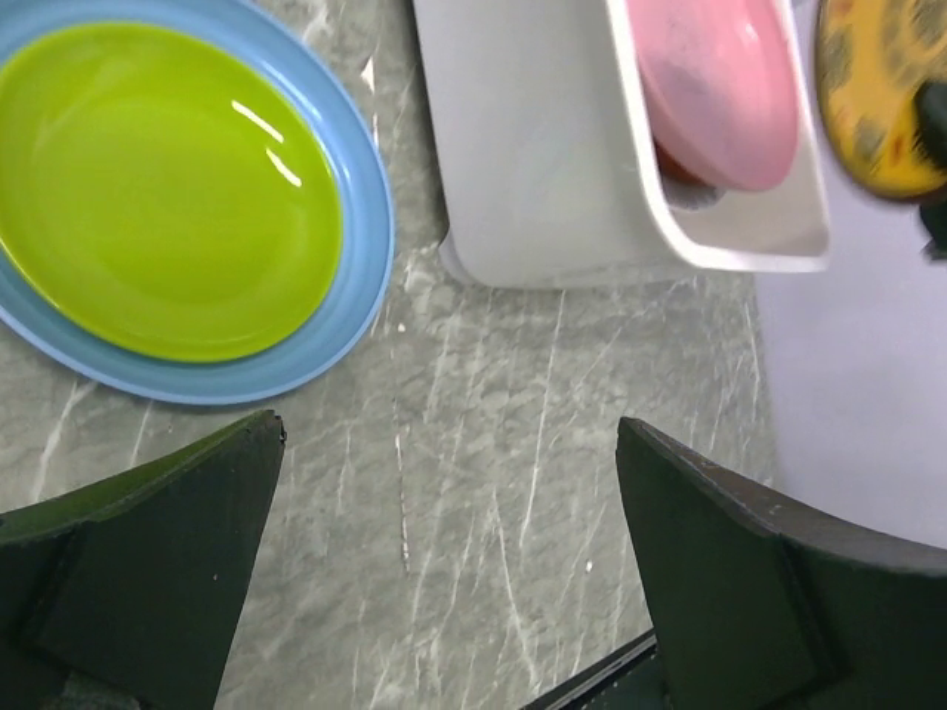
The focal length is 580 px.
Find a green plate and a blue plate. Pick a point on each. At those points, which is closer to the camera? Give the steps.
Green plate: at (172, 210), depth ≈ 26.1 cm
Blue plate: at (231, 25), depth ≈ 28.9 cm
Compare the depths: 26.1 < 28.9
Answer: green plate
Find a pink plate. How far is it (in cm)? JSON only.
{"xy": [715, 59], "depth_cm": 36.9}
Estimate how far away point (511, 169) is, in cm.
31.4
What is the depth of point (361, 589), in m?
0.315
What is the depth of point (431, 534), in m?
0.352
